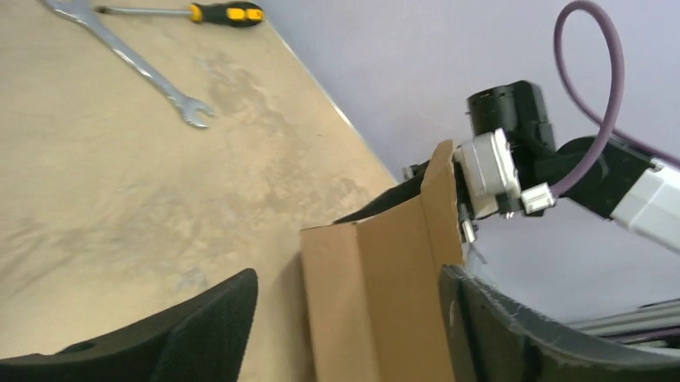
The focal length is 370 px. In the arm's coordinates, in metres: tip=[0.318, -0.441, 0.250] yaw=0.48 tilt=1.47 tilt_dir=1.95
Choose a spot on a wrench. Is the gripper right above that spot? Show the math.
Wrench: pixel (187, 103)
Spot straight below the gripper: (160, 363)
Gap right in the picture ≈ -0.052 m, after correcting for the viewing angle (in raw pixels, the point is right of the landing spot)
Gap up in the picture ≈ 0.247 m
Picture right, in the arm's axes = (cos(yaw), sin(yaw)) = (cos(0.48), sin(0.48)) = (0.887, 0.462)
Picture up, in the arm's axes = (-sin(yaw), cos(yaw)) = (-0.462, 0.887)
Move = gap right · picture right + gap up · picture up = -0.052 · (0.887, 0.462) + 0.247 · (-0.462, 0.887) = (-0.160, 0.195) m
Target = tip + move = (0.318, -0.441) + (-0.160, 0.195) = (0.158, -0.246) m
Distance to move = √((-0.160)² + 0.195²) = 0.252 m
Lined up (within 0.02 m)? 0.252 ≥ 0.02, so no
